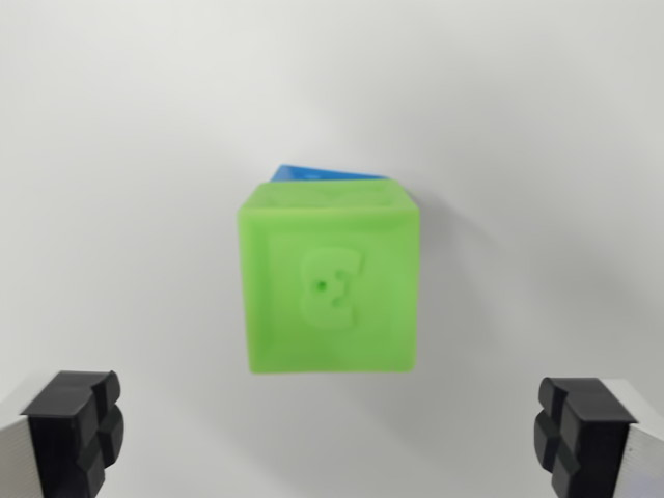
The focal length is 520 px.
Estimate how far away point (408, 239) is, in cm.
16.2
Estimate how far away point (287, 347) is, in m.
0.168
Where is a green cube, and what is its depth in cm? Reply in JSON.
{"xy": [330, 248], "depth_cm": 16.1}
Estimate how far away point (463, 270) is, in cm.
27.0
